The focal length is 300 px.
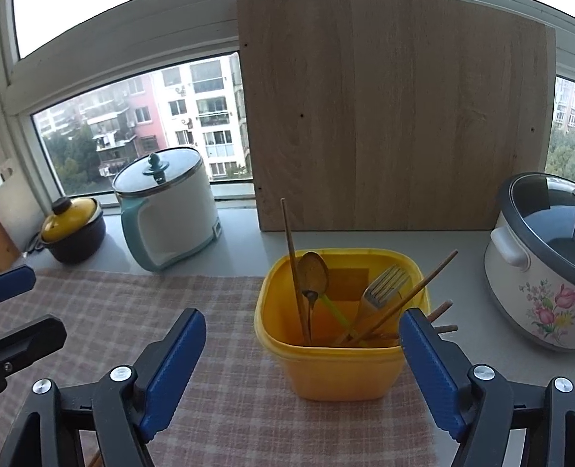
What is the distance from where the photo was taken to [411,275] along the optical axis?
26.8 centimetres

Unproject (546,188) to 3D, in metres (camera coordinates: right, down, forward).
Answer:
(0.401, -0.070, 0.340)

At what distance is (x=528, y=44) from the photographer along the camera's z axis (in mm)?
307

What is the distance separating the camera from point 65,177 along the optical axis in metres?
0.703

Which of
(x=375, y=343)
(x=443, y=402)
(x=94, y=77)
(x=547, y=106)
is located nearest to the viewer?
(x=443, y=402)

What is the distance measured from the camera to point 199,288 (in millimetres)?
456

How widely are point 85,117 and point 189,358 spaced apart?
74.9 centimetres

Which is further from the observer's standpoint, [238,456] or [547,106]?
[547,106]

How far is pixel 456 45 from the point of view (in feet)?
1.131

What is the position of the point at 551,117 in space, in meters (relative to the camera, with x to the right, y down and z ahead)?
(0.470, -0.210, 0.359)

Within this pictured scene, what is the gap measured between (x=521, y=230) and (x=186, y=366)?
13.96 inches

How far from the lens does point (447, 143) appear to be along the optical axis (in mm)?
428

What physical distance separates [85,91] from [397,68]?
64.7 centimetres

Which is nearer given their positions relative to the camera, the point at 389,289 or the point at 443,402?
the point at 443,402

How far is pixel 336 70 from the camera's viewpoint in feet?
1.314

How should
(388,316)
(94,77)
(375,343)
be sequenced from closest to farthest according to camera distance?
(388,316)
(375,343)
(94,77)

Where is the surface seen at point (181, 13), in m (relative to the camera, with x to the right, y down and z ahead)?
(-0.185, -0.369, 0.390)

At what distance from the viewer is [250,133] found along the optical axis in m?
0.469

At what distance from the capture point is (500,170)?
430 millimetres

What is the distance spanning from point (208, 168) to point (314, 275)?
0.459m

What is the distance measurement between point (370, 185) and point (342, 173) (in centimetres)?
5.0

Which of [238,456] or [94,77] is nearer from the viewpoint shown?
[238,456]

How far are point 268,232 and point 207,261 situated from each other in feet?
0.406
